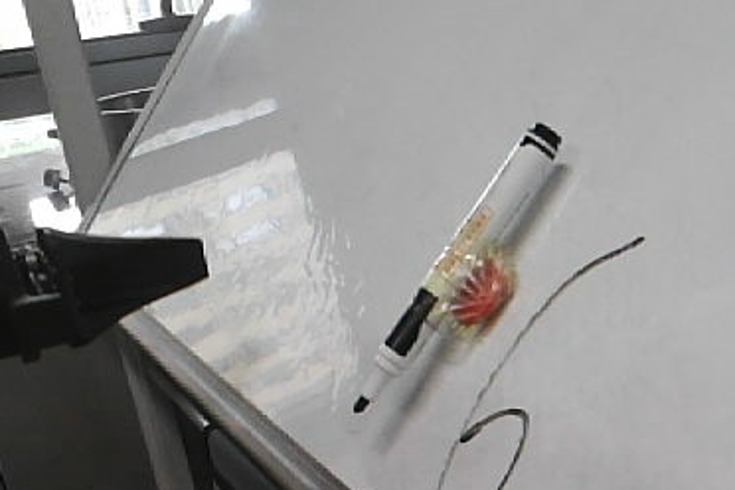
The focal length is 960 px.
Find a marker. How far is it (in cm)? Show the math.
Position in the image: (514, 184)
Endpoints: (355, 412), (553, 131)
Apparent size = sqrt((553 - 355)^2 + (412 - 131)^2) = 344 px
Real size ≈ 14.1 cm
Depth = focal length * real size / apparent size = 960 * 14.1 / 344 = 39.3 cm
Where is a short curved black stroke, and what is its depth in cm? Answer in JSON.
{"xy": [471, 429], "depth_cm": 38.0}
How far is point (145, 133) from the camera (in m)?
0.850
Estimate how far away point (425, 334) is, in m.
0.398
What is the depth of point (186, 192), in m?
0.722
